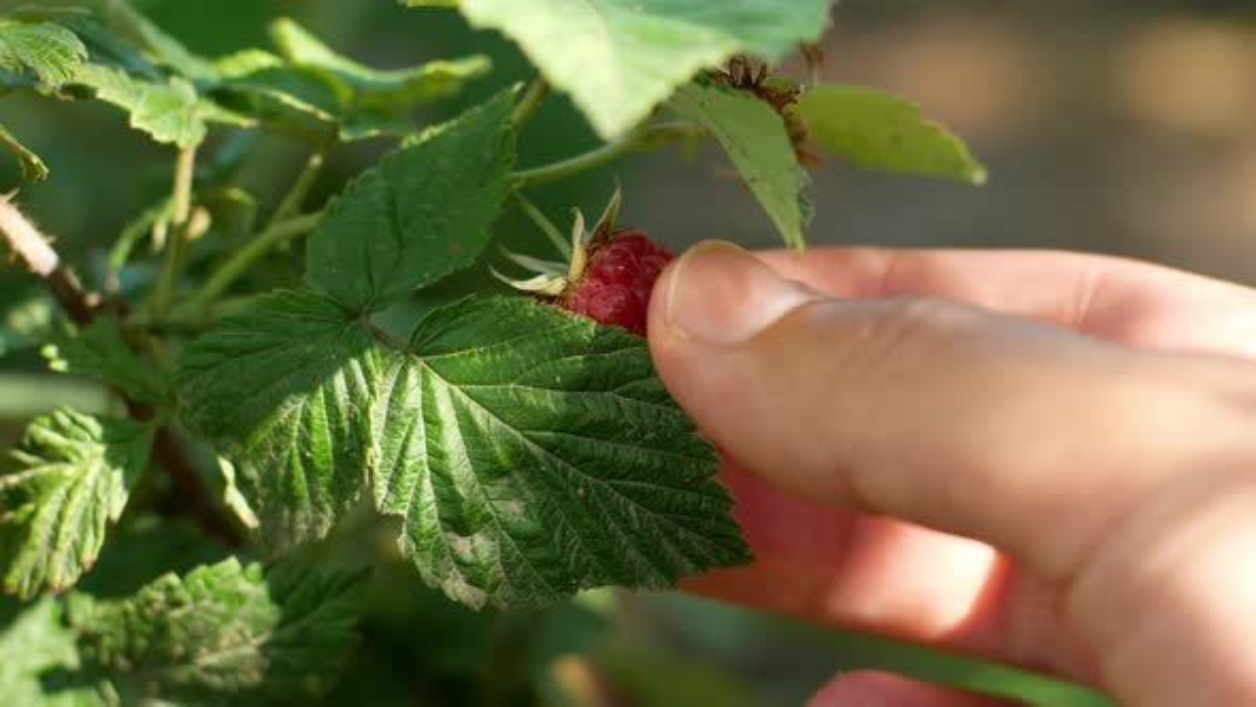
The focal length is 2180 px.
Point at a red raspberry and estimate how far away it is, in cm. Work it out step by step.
Location: (618, 282)
Endpoints: (586, 316), (654, 243)
Apparent size = sqrt((654 - 586)**2 + (316 - 243)**2) = 100 px
Real size ~ 1.1 cm
Depth = focal length * real size / apparent size = 2180 * 1.1 / 100 = 24.0 cm
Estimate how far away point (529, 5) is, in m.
0.202
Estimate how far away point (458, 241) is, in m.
0.235
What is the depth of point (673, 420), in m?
0.235
